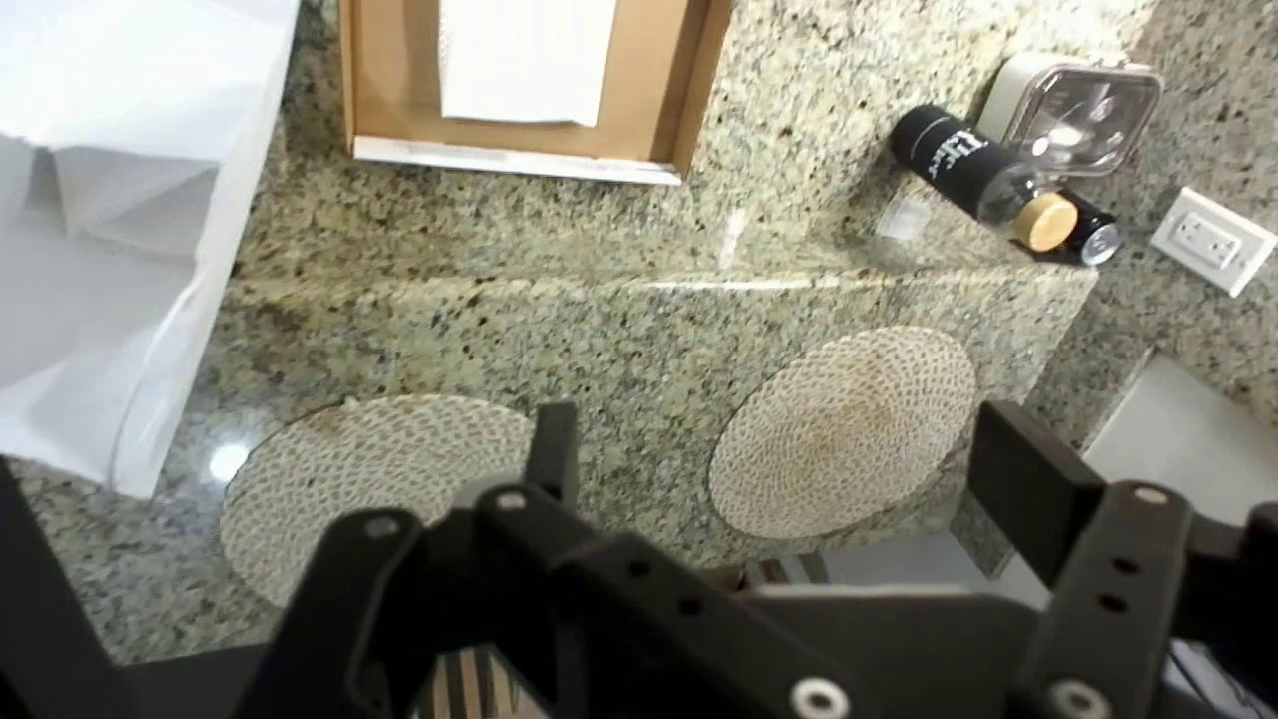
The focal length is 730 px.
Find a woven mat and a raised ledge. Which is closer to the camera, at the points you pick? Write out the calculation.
Woven mat: pixel (844, 434), depth ≈ 94.4 cm
Raised ledge: pixel (619, 370), depth ≈ 76.8 cm
Comparison: 76.8 < 94.4
Closer: raised ledge
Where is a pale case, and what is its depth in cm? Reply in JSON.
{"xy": [1083, 115], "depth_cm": 81.7}
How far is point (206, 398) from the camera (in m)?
0.642
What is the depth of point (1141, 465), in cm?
89.0
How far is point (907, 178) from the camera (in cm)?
86.1
